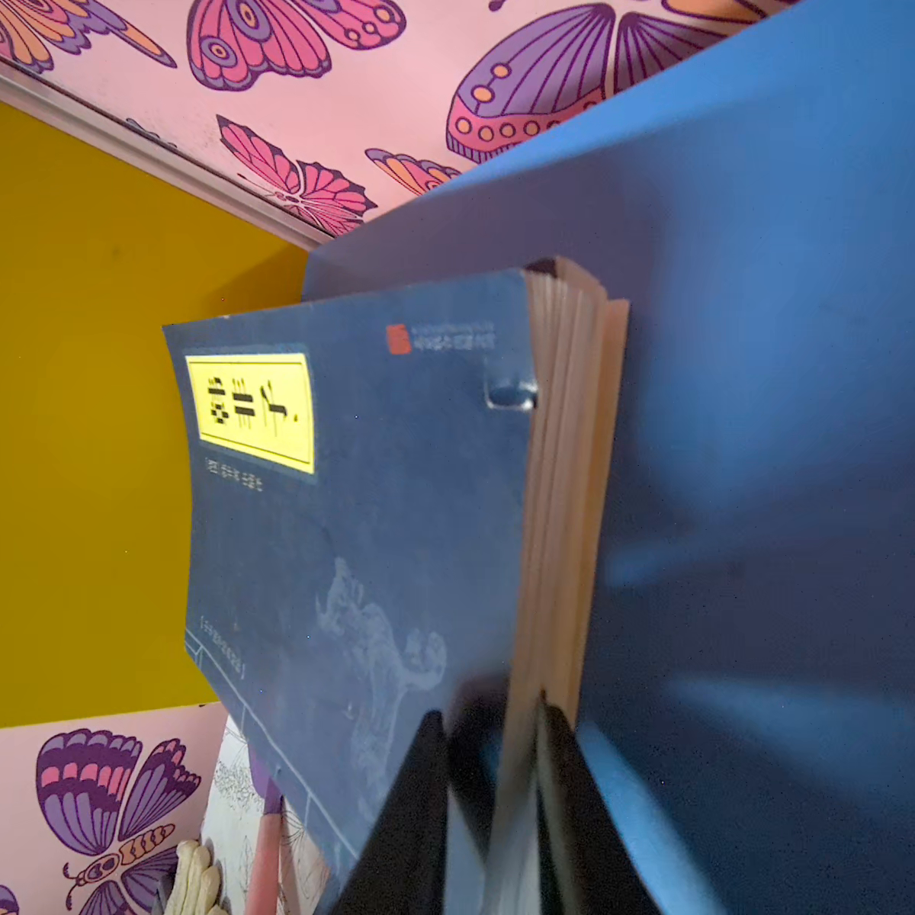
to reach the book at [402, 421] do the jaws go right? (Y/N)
N.
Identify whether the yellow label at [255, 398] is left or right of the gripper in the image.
left
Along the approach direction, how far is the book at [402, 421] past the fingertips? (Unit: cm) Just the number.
3.8
